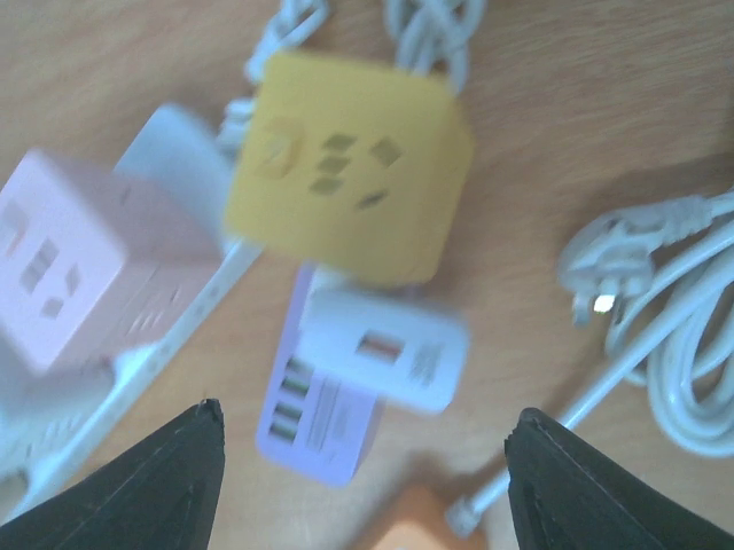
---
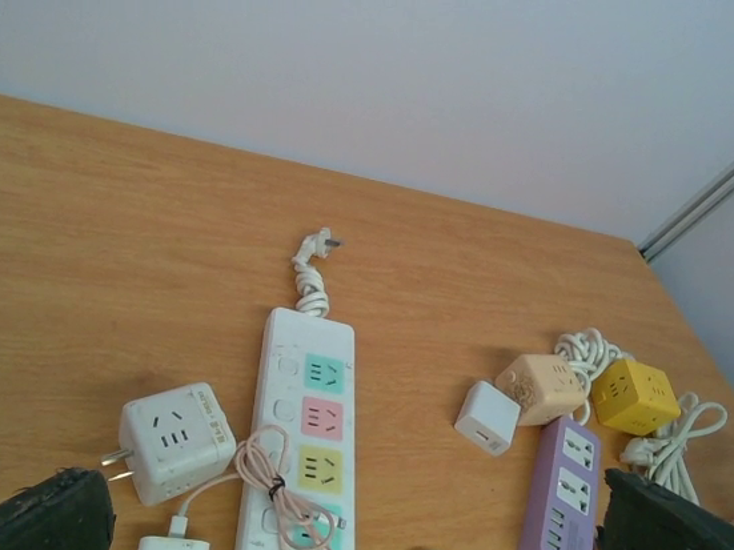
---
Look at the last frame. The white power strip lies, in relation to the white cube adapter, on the right side of it in the image.
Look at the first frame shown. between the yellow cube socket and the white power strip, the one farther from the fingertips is the white power strip.
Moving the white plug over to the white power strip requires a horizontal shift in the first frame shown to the left.
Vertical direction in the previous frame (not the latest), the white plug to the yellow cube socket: up.
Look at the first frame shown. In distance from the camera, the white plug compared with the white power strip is closer.
